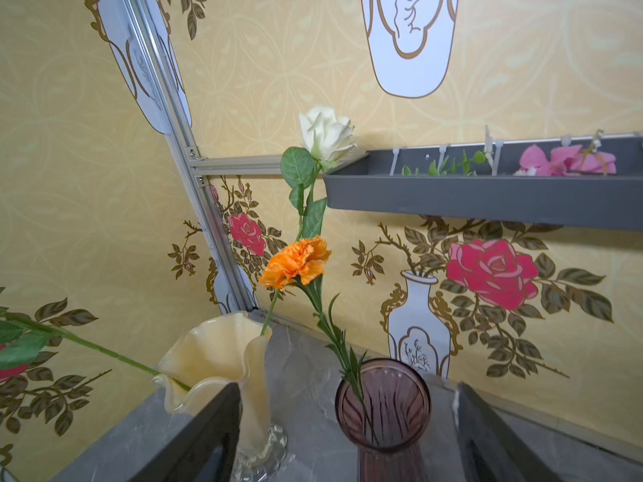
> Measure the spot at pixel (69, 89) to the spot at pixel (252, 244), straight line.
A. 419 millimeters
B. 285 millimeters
A
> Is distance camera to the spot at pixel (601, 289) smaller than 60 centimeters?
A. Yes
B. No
A
